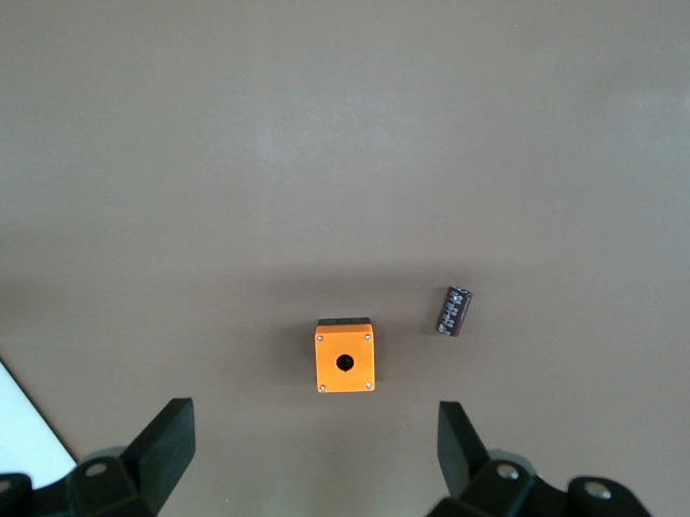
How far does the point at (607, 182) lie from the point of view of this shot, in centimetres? 54.1 cm
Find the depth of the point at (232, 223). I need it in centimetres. 54.6 cm
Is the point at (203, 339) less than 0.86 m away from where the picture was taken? Yes
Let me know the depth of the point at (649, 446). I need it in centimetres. 60.1 cm
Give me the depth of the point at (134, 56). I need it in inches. 20.2 in
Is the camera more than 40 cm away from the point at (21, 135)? Yes
